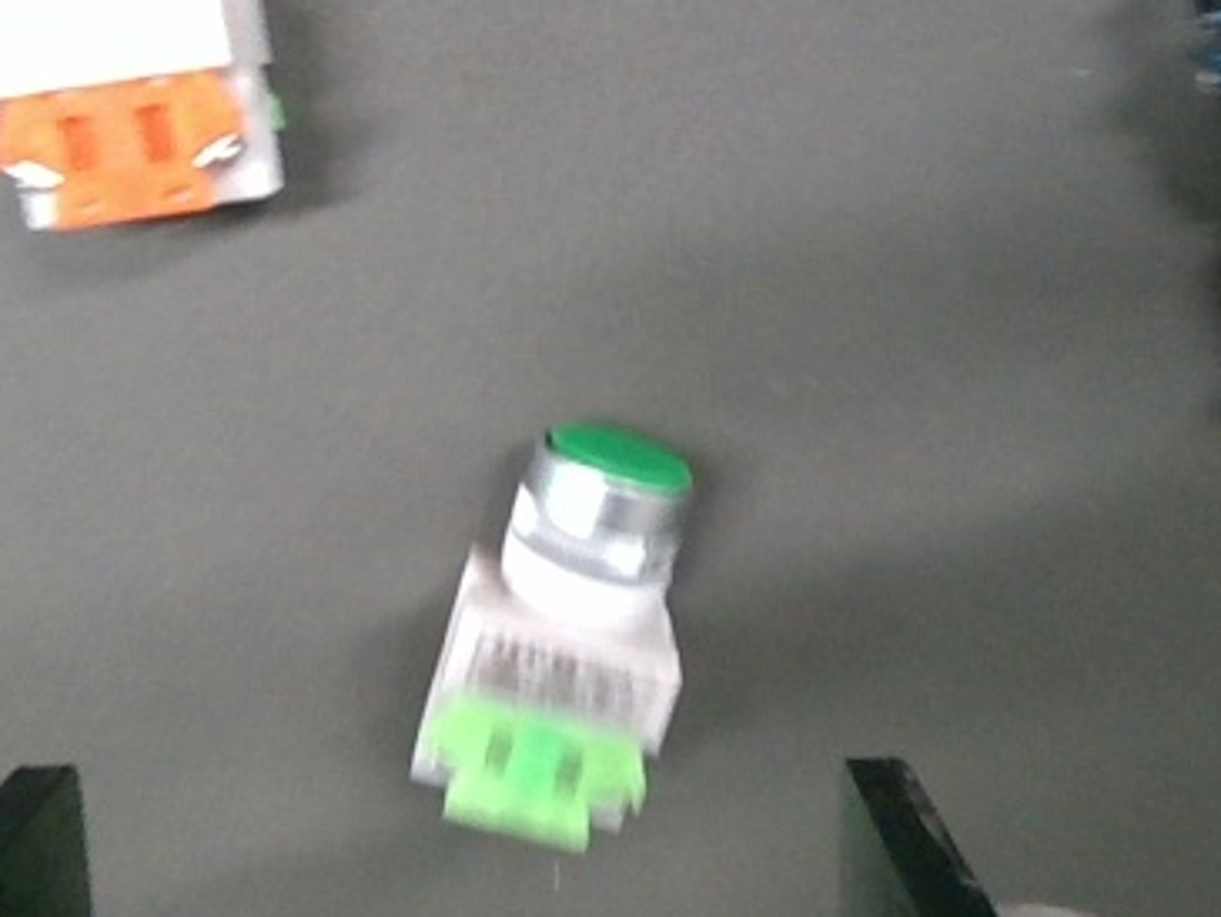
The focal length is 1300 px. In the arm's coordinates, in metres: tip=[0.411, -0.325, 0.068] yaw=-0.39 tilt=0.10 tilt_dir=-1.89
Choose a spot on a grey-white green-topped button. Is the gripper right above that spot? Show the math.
Grey-white green-topped button: at (553, 660)
Going straight down, the gripper lands at: (481, 705)
Offset right in the image ≈ 0.012 m
Offset up in the image ≈ 0.008 m
Image right, in the arm's axes = (cos(yaw), sin(yaw)) = (cos(-0.39), sin(-0.39)) = (0.925, -0.380)
Image up, in the arm's axes = (-sin(yaw), cos(yaw)) = (0.380, 0.925)
Move = offset right · image right + offset up · image up = 0.012 · (0.925, -0.380) + 0.008 · (0.380, 0.925) = (0.014, 0.003) m
Target = tip + move = (0.411, -0.325) + (0.014, 0.003) = (0.425, -0.322) m
Length of the move = √(0.014² + 0.003²) = 0.014 m
Lined up (within 0.02 m)? 0.014 < 0.02, so yes
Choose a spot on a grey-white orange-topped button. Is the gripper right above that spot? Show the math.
Grey-white orange-topped button: at (118, 41)
Going straight down, the gripper lands at: (481, 705)
Offset right in the image ≈ -0.049 m
Offset up in the image ≈ 0.103 m
Image right, in the arm's axes = (cos(yaw), sin(yaw)) = (cos(-0.39), sin(-0.39)) = (0.925, -0.380)
Image up, in the arm's axes = (-sin(yaw), cos(yaw)) = (0.380, 0.925)
Move = offset right · image right + offset up · image up = -0.049 · (0.925, -0.380) + 0.103 · (0.380, 0.925) = (-0.006, 0.114) m
Target = tip + move = (0.411, -0.325) + (-0.006, 0.114) = (0.405, -0.211) m
Length of the move = √((-0.006)² + 0.114²) = 0.114 m
Lined up (within 0.02 m)? 0.114 ≥ 0.02, so no
